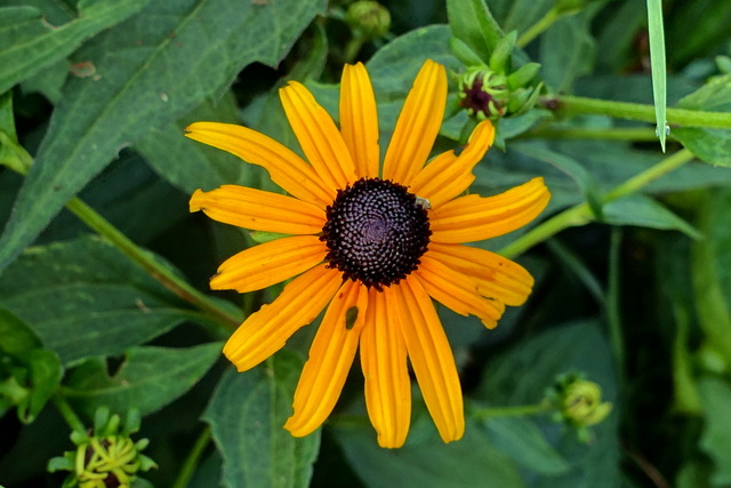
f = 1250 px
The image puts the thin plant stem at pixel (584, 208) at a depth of 22.2 centimetres.
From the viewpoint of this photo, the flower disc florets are 19.1 centimetres away.
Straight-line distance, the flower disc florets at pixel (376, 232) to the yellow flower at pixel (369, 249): 0.3 centimetres.
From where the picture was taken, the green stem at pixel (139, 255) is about 20.4 centimetres away.
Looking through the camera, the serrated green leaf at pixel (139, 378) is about 20.6 centimetres away.
